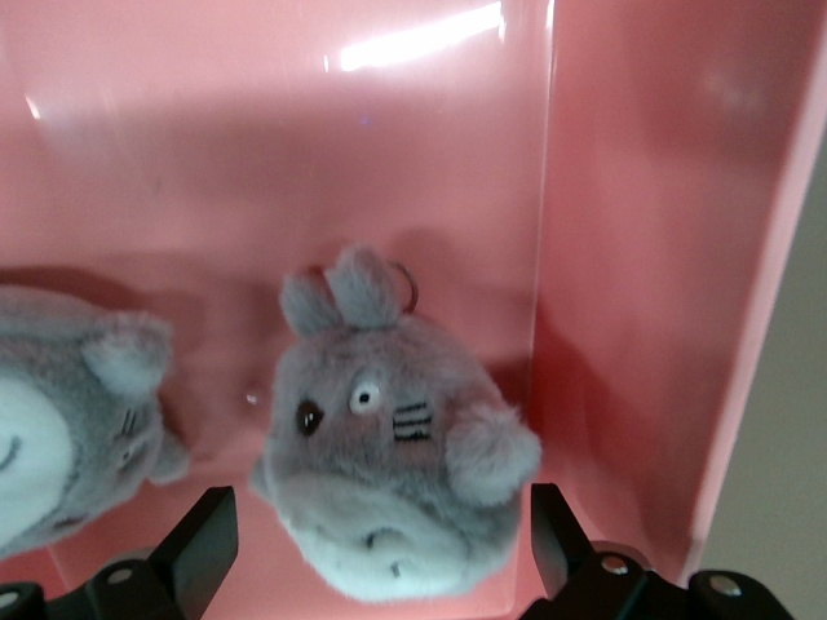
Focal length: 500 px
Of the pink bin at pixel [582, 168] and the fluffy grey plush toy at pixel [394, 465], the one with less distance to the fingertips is the fluffy grey plush toy.
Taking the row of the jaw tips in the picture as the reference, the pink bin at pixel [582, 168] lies above it.
